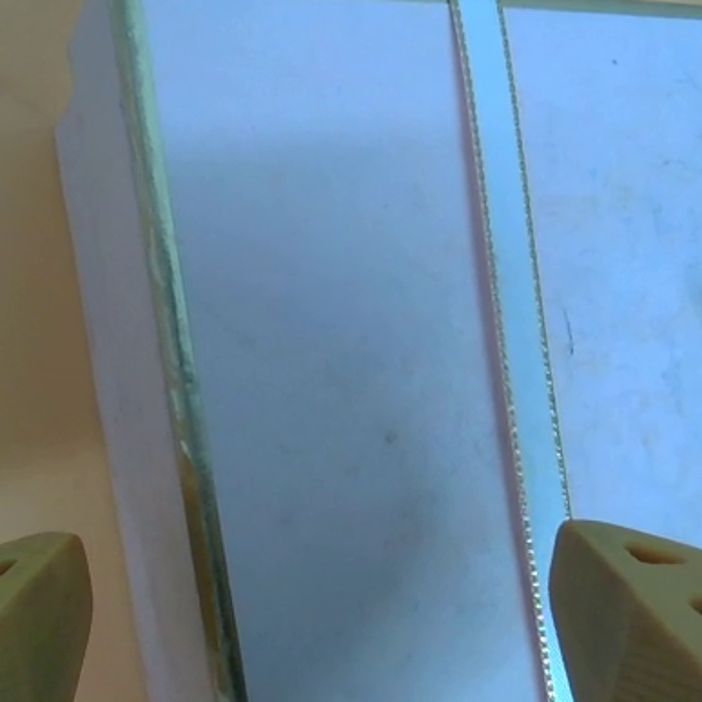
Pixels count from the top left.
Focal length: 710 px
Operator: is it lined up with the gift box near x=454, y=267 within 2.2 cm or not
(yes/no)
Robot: no
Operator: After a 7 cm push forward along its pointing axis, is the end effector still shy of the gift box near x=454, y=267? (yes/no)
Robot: no
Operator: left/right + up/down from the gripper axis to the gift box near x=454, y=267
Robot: 2.1 cm right, 2.9 cm up
